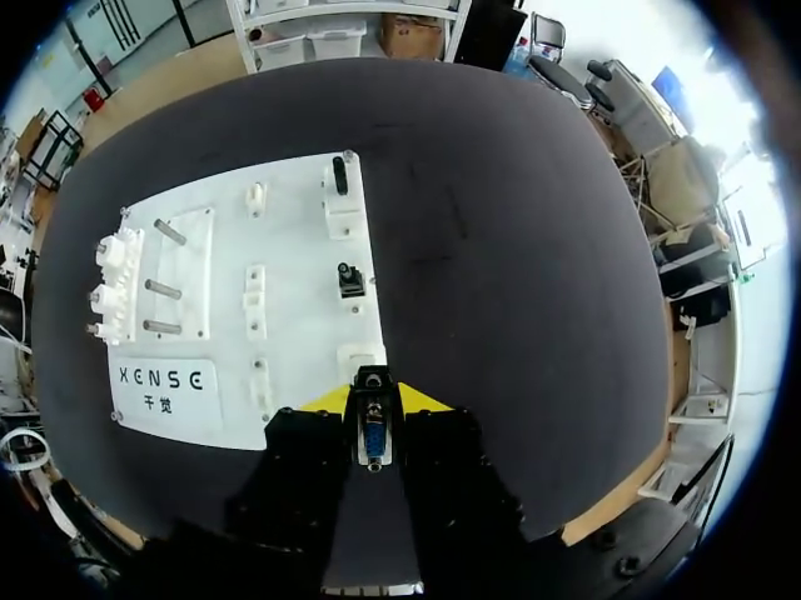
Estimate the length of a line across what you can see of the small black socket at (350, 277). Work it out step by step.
True size ≈ 2.1 cm
Opposite edges: (349, 265), (353, 296)
Apparent size = √((353 − 349)² + (296 − 265)²) = 31 px
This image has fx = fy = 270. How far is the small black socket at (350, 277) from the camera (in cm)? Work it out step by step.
Distance from the camera = focal length × true size ÷ apparent size = 270 × 2.1 ÷ 31 = 18.3 cm
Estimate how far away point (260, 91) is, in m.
0.251
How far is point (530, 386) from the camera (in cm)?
20.3
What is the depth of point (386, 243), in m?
0.218
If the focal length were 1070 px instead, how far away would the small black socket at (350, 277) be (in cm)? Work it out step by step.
Distance from the camera = focal length × true size ÷ apparent size = 1070 × 2.1 ÷ 31 = 72.5 cm
